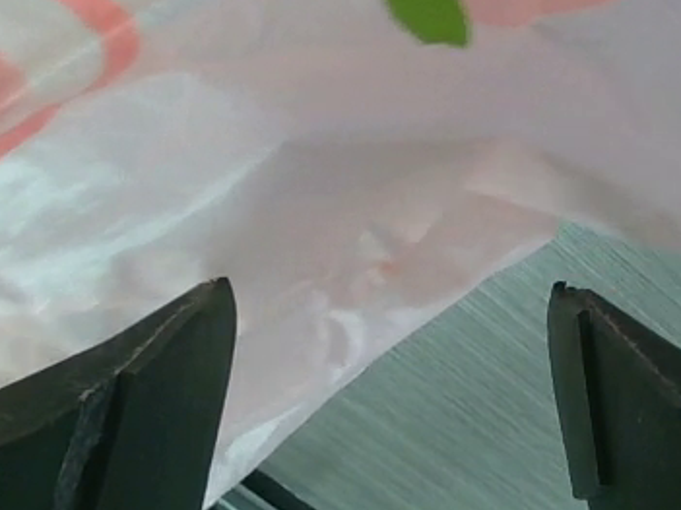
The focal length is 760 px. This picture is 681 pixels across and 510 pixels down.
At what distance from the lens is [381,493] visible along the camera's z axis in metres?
0.408

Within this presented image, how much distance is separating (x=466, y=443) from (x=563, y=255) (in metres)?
0.121

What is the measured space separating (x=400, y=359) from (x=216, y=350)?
0.719 feet

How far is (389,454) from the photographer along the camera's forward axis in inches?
15.32

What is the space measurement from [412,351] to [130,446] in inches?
10.05

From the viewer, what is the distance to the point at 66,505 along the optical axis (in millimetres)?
83

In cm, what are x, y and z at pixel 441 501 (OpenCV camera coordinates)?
(5.3, 12.7, 39.8)

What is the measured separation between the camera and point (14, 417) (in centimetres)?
8.5

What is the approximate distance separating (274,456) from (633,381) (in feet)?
1.103

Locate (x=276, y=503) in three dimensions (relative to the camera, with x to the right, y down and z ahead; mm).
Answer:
(-36, 143, 450)

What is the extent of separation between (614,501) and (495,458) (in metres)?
0.268

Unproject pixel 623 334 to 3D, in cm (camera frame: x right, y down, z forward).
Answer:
(4.2, 1.2, 11.1)

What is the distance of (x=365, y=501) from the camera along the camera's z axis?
1.361ft

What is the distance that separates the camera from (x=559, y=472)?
362 mm

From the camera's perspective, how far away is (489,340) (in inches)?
13.01

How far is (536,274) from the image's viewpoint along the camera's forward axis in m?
0.304

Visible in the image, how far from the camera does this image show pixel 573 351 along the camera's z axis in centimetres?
13.6
